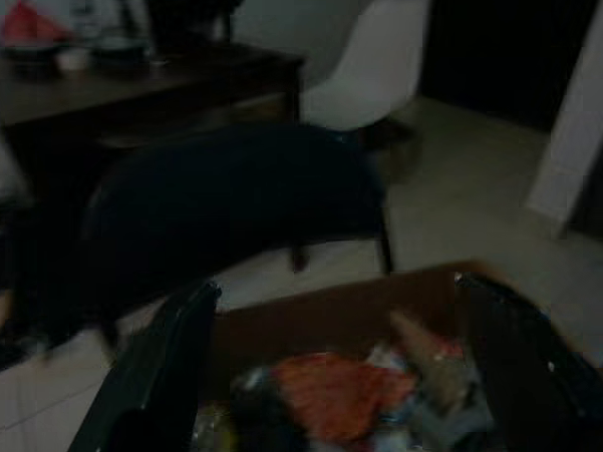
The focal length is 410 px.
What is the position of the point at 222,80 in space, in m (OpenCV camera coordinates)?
(-0.175, -0.321, 0.903)

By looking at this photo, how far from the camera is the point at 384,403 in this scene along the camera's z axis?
0.43 meters

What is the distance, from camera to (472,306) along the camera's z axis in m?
0.10

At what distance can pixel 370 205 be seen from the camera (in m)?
0.62

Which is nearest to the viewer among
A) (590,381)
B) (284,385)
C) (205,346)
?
(590,381)

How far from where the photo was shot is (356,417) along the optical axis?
0.41 m

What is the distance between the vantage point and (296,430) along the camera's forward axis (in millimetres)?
433

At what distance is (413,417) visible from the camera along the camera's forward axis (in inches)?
17.89

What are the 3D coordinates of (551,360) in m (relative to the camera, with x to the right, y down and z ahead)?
(0.044, 0.024, 0.073)

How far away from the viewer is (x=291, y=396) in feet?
1.47

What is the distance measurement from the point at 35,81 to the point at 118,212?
2.111 feet

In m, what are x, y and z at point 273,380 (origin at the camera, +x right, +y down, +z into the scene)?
(-0.032, 0.179, 0.475)

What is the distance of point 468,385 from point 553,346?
45.6 cm

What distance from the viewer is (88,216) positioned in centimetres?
51.1

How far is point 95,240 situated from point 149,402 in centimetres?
50.2

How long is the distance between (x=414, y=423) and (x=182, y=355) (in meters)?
0.44

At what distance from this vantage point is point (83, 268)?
1.694 feet

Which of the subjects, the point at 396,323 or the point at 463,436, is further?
the point at 396,323

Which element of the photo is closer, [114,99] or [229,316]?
[229,316]

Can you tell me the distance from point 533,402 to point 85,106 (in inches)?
35.60

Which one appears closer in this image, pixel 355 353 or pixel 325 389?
pixel 325 389

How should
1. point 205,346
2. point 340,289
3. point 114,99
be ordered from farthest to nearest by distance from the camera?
point 114,99 → point 340,289 → point 205,346

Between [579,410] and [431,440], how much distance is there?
42.8 centimetres
